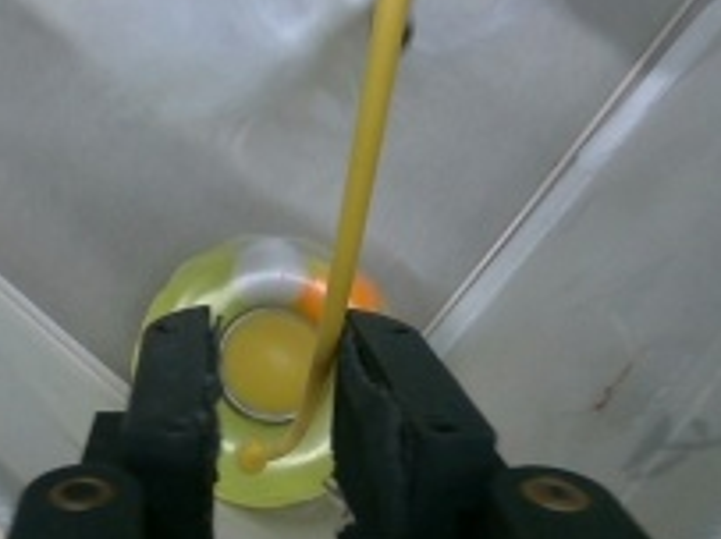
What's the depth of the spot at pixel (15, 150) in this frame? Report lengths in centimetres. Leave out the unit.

28.8

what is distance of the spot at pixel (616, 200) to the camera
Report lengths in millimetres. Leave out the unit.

268

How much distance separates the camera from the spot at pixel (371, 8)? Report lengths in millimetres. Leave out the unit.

313

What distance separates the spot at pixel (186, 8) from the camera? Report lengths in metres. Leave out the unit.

0.303

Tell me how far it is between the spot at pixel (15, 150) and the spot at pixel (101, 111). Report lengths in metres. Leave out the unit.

0.037

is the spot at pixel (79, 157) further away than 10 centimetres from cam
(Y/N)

Y

